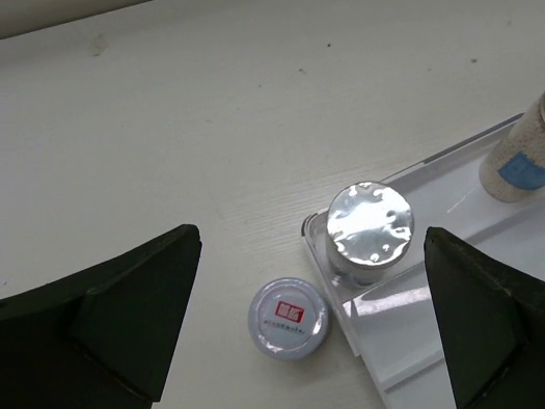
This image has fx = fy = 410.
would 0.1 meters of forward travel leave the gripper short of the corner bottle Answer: no
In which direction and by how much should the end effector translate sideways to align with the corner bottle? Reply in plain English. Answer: It comes to 0.035 meters right.
